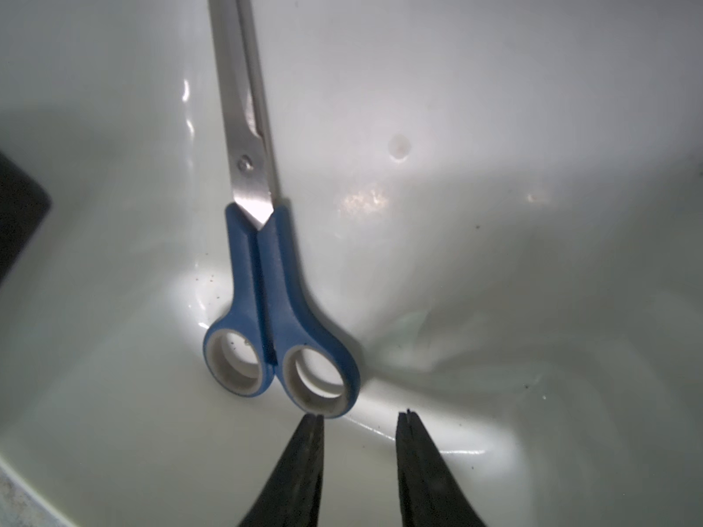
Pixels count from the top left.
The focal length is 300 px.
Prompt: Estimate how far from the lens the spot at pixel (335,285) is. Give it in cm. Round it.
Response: 11 centimetres from the camera.

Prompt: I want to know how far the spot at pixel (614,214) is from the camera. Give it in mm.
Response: The spot at pixel (614,214) sits about 74 millimetres away.

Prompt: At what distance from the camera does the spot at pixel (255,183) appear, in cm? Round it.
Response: I'd say 9 centimetres.

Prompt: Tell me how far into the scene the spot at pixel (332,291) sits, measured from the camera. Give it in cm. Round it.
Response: 11 centimetres.

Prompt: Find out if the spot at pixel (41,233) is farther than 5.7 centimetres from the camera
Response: Yes

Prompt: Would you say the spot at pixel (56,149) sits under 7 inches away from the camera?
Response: Yes

